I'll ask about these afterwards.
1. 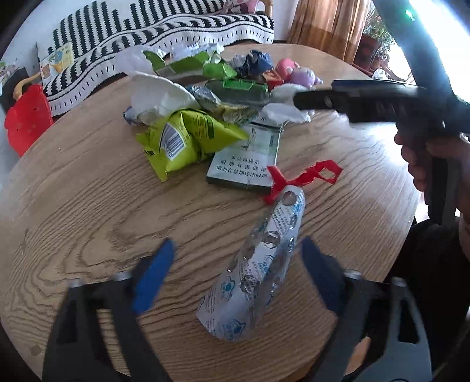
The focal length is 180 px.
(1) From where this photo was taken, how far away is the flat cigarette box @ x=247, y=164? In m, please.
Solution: 0.157
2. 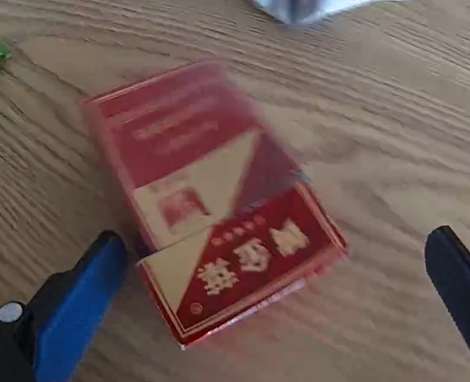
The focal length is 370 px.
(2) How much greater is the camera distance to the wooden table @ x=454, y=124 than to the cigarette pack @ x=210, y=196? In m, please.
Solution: 0.043
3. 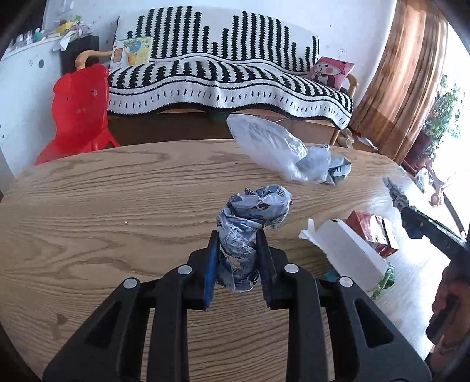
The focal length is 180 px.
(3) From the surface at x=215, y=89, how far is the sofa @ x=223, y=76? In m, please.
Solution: 0.080
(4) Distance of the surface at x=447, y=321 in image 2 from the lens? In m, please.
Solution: 0.109
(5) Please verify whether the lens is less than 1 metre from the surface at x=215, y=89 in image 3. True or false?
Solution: true
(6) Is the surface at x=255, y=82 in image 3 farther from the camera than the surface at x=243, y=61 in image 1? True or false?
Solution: true
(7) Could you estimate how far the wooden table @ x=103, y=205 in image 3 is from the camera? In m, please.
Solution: 0.187
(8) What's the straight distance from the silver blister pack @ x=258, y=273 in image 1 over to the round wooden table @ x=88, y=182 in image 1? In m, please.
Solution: 0.204
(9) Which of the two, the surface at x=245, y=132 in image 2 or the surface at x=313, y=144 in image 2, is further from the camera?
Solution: surface at x=313, y=144 in image 2
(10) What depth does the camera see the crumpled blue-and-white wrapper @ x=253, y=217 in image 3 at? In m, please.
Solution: 0.120
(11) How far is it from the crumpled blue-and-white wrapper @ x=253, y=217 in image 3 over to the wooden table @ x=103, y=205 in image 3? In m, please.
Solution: 0.194
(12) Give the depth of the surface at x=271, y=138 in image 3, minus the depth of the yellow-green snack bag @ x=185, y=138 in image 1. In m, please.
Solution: 0.102
